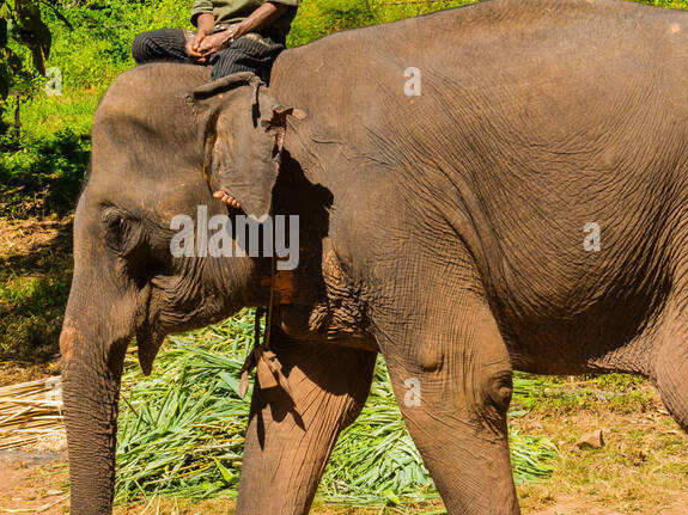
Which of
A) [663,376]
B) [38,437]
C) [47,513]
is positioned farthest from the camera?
[38,437]

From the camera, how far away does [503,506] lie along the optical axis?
6.65m

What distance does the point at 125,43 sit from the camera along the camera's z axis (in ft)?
78.7

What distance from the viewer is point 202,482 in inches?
419

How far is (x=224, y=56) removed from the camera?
269 inches

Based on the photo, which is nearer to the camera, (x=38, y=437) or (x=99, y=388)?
(x=99, y=388)

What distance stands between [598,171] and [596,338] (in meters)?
0.74

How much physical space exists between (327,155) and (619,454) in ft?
15.2

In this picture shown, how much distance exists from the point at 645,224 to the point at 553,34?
2.93 ft

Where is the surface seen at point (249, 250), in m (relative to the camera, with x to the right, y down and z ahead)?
(-0.40, -0.03, 6.66)

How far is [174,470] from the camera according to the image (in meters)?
10.7

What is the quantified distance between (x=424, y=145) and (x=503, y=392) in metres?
1.09

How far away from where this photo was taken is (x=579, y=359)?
272 inches

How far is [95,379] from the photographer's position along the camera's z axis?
21.8ft

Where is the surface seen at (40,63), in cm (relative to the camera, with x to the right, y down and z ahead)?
(-343, -219, 1774)

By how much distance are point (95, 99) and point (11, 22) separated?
2976 millimetres

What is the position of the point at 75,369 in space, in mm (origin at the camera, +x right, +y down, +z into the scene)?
(-1137, 477, 6647)

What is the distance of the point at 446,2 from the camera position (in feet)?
64.4

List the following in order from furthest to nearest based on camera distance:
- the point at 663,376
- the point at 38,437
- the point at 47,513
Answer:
the point at 38,437 → the point at 47,513 → the point at 663,376

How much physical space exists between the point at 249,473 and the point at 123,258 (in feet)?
4.18

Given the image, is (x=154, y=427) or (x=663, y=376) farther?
(x=154, y=427)

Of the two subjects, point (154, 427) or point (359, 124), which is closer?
point (359, 124)

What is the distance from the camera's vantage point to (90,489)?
6.68m
